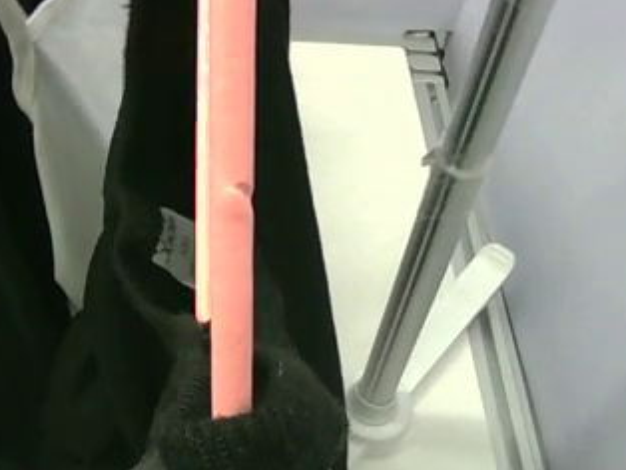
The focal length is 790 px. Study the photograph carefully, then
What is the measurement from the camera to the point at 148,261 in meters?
0.213

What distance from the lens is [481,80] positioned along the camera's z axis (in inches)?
12.70

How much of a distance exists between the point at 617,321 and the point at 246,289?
1.643 feet

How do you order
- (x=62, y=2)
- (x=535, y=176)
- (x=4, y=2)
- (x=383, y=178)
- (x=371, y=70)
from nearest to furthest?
(x=4, y=2)
(x=62, y=2)
(x=535, y=176)
(x=383, y=178)
(x=371, y=70)

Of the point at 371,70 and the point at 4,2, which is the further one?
the point at 371,70

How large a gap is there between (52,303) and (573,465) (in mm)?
393

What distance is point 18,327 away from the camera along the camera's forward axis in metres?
0.389

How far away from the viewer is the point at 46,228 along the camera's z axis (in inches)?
15.39

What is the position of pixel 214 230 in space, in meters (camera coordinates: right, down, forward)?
(-0.012, 0.000, 0.091)

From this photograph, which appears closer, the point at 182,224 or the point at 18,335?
the point at 182,224

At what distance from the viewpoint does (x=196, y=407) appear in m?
0.095

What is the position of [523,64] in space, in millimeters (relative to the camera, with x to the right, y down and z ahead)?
(79, -64, 313)

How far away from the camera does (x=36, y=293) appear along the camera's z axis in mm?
393

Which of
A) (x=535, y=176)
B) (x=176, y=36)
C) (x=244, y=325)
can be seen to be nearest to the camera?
(x=244, y=325)

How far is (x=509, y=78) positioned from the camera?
0.316 metres

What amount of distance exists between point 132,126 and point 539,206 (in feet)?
1.618

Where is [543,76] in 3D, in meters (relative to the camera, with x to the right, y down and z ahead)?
(0.181, -0.124, 0.657)

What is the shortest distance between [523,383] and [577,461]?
0.260ft

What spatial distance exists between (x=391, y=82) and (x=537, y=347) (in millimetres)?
300

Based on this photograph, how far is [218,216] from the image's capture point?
0.298ft

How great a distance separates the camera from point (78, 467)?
45.3 cm

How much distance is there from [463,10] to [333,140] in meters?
0.213

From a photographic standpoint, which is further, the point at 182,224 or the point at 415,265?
the point at 415,265
